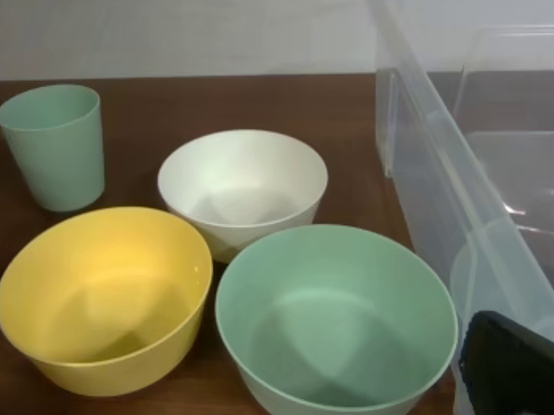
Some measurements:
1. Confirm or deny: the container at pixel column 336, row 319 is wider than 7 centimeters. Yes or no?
Yes.
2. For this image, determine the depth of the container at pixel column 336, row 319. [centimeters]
30.5 centimeters.
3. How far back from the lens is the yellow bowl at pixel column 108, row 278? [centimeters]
31.5 centimeters.
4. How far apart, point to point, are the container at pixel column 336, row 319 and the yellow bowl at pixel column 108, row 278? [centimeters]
14.1 centimeters.
